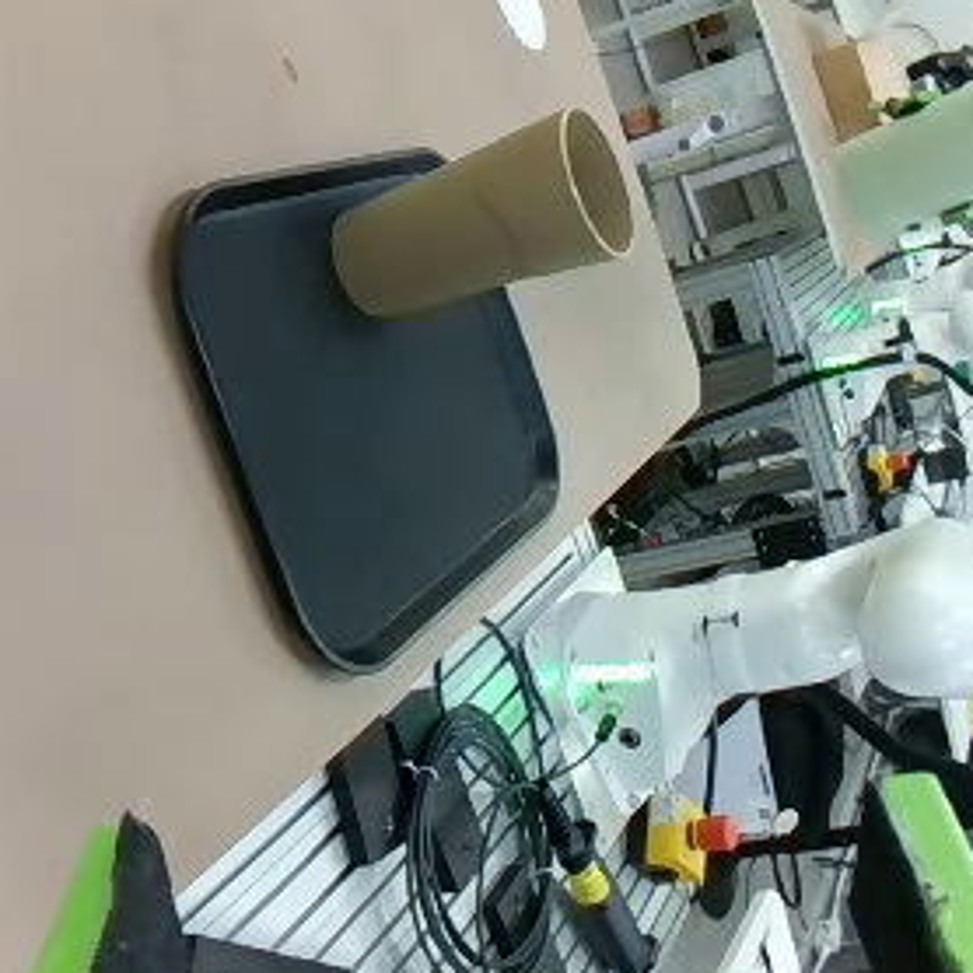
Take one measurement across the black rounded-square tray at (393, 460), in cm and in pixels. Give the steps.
Physical span: about 26.5 cm
Opposite edges: (291, 172), (449, 599)
Span in pixels = sqrt((449 - 291)^2 + (599 - 172)^2) = 455 px
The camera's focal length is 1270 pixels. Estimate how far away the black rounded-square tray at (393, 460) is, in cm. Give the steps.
Depth = focal length * physical span / span in pixels = 1270 * 26.5 / 455 = 74.0 cm
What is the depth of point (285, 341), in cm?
66.7
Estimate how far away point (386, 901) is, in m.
0.876
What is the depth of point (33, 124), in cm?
54.2
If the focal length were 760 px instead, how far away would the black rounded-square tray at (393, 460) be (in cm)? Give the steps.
Depth = focal length * physical span / span in pixels = 760 * 26.5 / 455 = 44.3 cm
